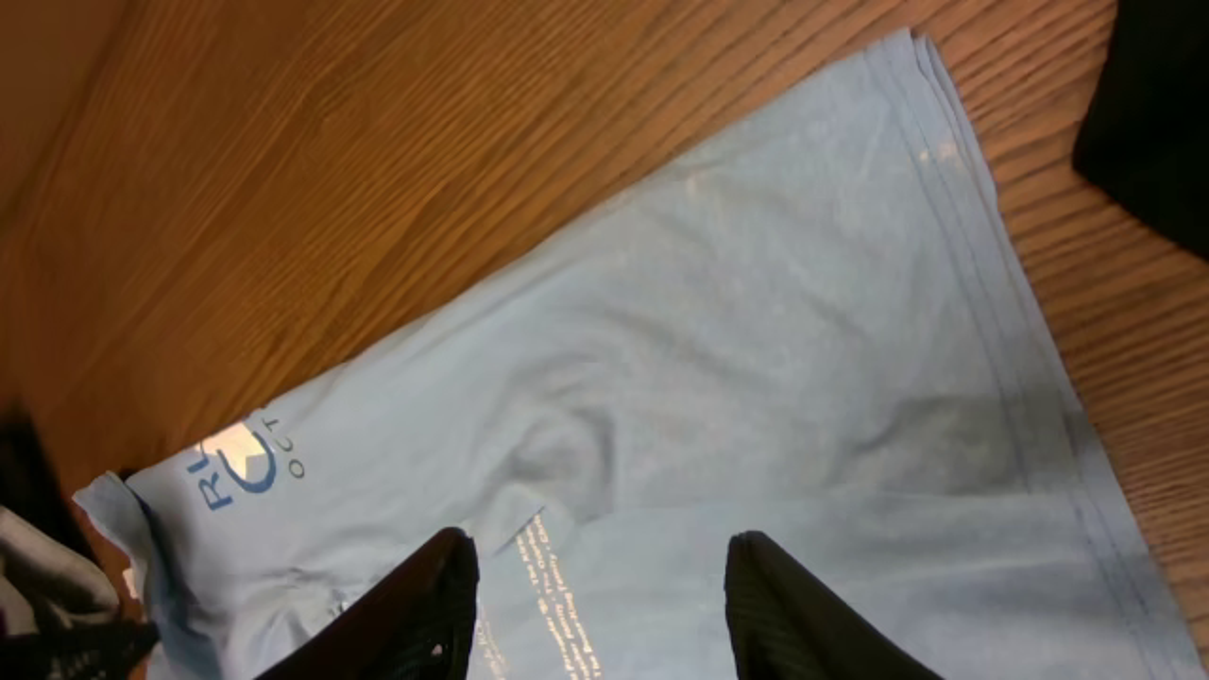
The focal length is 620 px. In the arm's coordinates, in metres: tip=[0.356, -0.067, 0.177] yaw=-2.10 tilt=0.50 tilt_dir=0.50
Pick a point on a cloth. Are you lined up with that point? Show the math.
Cloth: pixel (758, 359)
Going straight down, the gripper lands at: (785, 350)
Error right in the picture: about -0.011 m
Error up in the picture: about -0.005 m
Picture right, in the arm's axes = (cos(yaw), sin(yaw)) = (cos(-2.10), sin(-2.10)) = (-0.505, -0.863)
Picture up, in the arm's axes = (-sin(yaw), cos(yaw)) = (0.863, -0.505)
Move = error right * picture right + error up * picture up = -0.011 * (-0.505, -0.863) + (-0.005) * (0.863, -0.505) = (0.001, 0.012) m
Goal = tip + move = (0.356, -0.067) + (0.001, 0.012) = (0.357, -0.055) m
Distance to move = sqrt(0.001^2 + 0.012^2) = 0.012 m
Lined up (within 0.02 m)? 0.012 < 0.02, so yes
